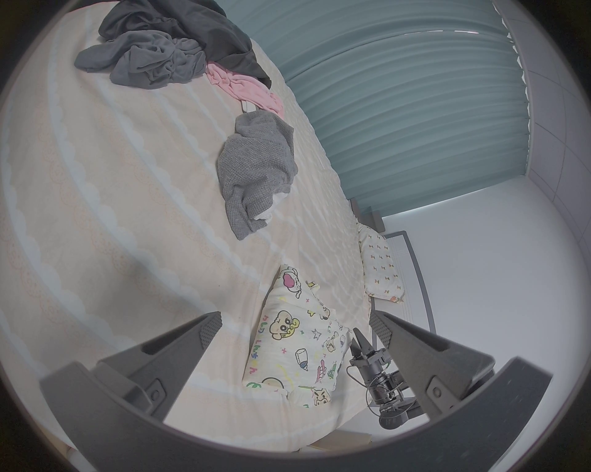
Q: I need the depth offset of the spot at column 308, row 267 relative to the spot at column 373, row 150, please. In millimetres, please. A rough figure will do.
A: -878
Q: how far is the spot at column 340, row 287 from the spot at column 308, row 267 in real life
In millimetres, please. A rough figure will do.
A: 251
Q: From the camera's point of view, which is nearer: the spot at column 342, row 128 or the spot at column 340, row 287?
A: spot at column 340, row 287
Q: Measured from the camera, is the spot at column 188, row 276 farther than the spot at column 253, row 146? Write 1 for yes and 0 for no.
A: 0
